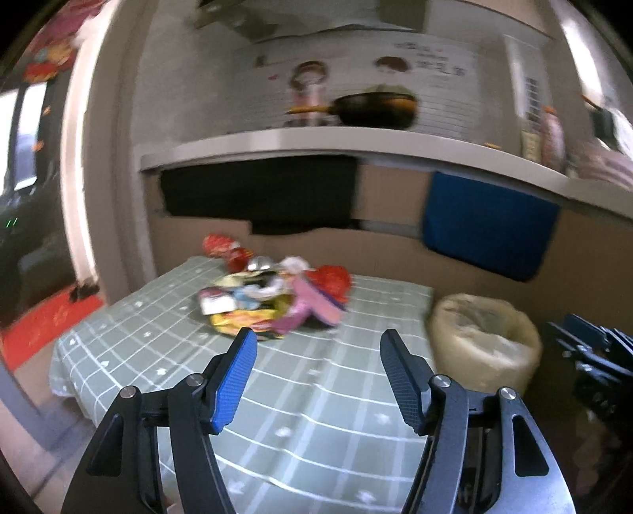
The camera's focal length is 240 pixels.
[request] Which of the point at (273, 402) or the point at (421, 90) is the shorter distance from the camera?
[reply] The point at (273, 402)
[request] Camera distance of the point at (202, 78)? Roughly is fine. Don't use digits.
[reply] Eighty centimetres
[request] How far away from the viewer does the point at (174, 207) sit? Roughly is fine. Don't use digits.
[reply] Sixty-nine centimetres
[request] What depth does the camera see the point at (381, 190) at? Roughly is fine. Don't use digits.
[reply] Fifty-two centimetres
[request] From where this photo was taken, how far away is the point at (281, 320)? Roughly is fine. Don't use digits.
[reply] Thirty-four centimetres
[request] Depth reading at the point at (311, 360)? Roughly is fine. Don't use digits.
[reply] Thirty-two centimetres
